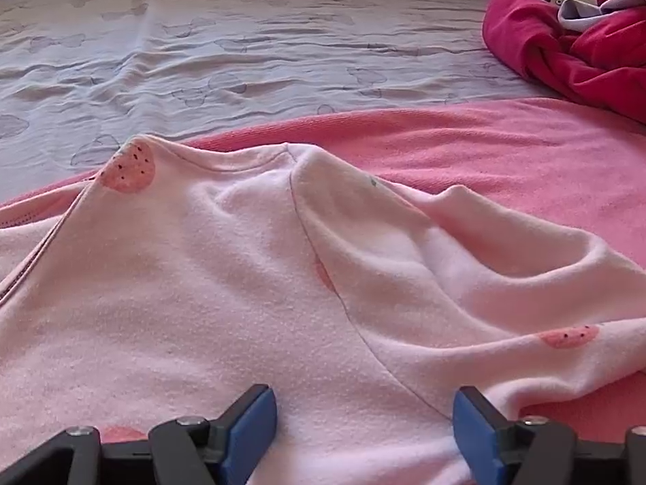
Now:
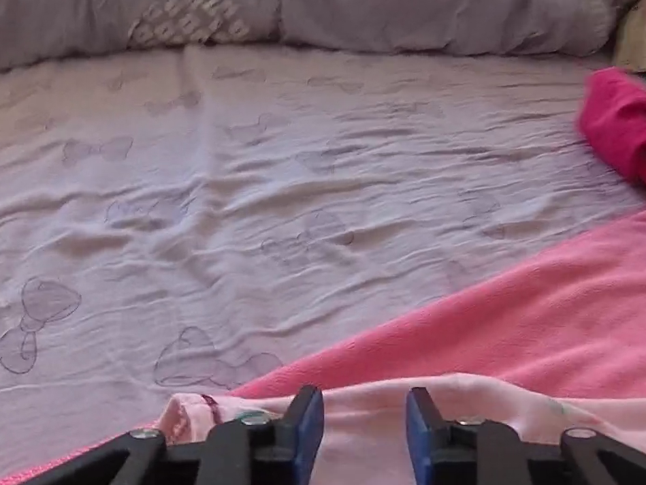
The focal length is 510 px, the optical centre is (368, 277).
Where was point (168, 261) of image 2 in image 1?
[99, 101]
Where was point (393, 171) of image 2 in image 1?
[295, 53]
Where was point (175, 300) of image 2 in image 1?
[98, 121]
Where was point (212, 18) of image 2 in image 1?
out of view
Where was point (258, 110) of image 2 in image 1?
[193, 16]
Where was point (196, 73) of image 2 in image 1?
out of view
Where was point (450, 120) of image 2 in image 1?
[361, 26]
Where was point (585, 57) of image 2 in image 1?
out of view
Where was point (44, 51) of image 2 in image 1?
out of view
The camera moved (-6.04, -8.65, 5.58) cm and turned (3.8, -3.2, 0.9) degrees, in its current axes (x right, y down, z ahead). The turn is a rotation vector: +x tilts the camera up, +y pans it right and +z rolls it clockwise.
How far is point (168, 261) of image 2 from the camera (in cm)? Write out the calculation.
Same point in image 1: (99, 101)
Lens distortion: too large to triangulate
Depth ≈ 24.9 cm
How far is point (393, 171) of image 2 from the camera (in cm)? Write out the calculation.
Same point in image 1: (295, 53)
Lens distortion: too large to triangulate
Depth ≈ 35.9 cm
